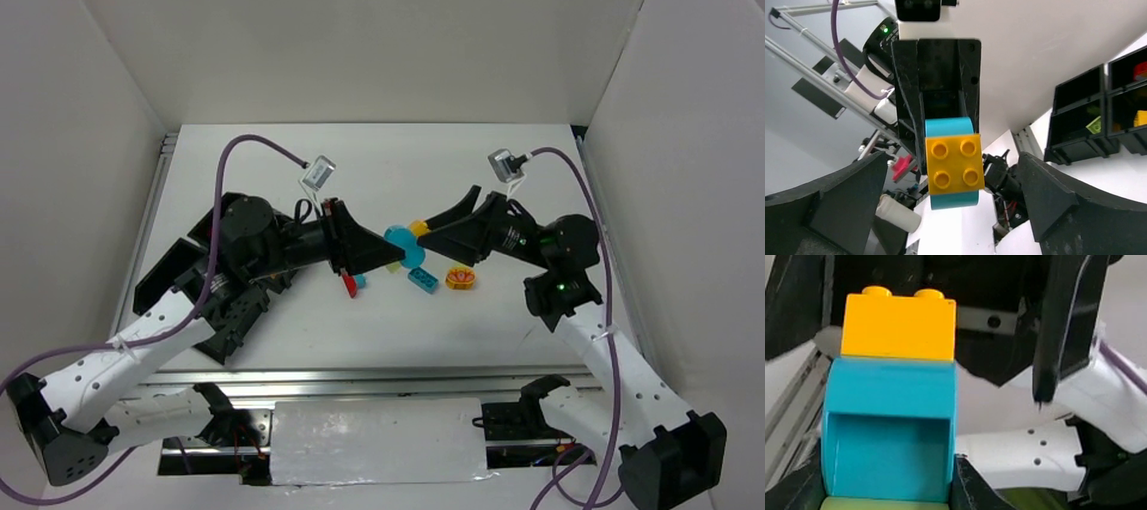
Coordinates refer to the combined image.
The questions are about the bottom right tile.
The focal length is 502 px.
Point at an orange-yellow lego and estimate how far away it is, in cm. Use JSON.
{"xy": [899, 325], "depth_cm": 13.8}
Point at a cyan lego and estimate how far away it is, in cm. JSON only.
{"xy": [889, 424], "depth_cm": 12.9}
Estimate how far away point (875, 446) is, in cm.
12.9
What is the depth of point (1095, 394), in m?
0.407
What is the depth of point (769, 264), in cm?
73.9
